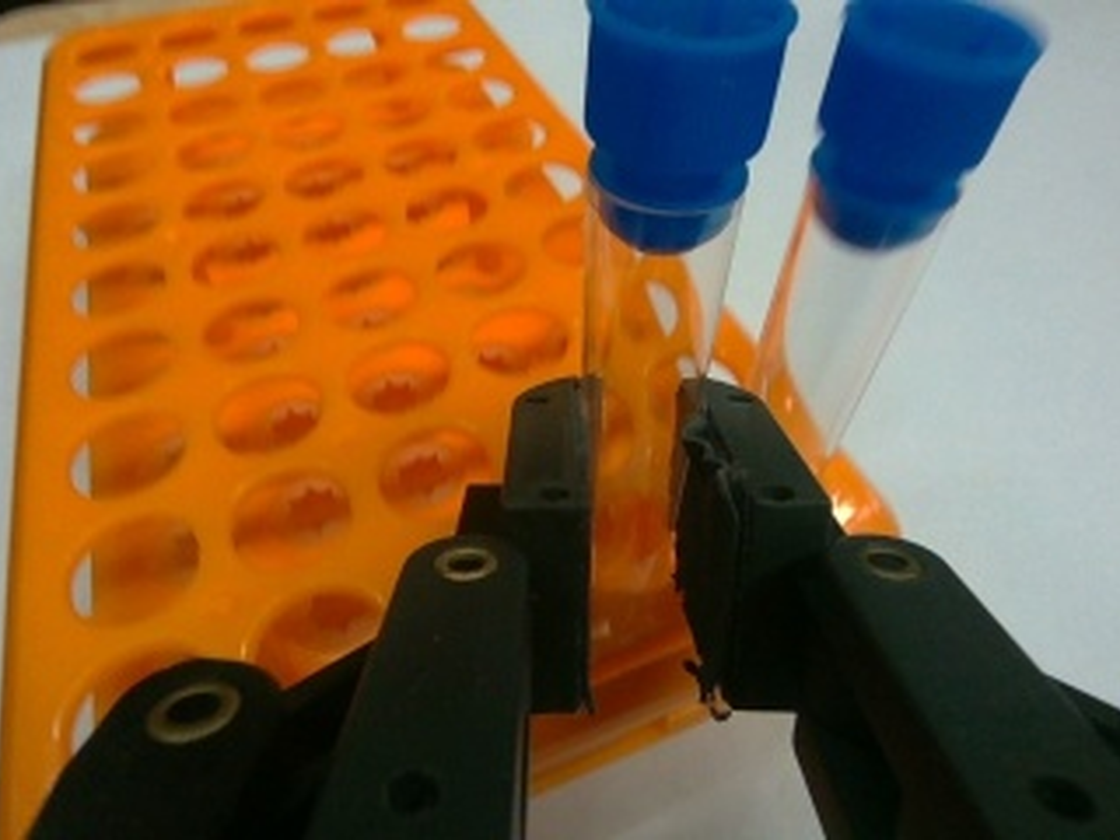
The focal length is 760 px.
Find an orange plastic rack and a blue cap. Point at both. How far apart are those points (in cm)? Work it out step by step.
Orange plastic rack: pixel (309, 208), depth ≈ 16.6 cm
Blue cap: pixel (687, 54), depth ≈ 5.0 cm
Gap in the image plane ≈ 6.7 cm
Depth gap = 16.6 - 5.0 = 11.6 cm
Straight-line distance = √(gap in the image plane² + depth gap²) = √(6.7² + 11.6²) = 13.4 cm
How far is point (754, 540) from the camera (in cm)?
7.4
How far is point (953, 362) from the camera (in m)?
0.20
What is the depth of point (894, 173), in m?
0.07
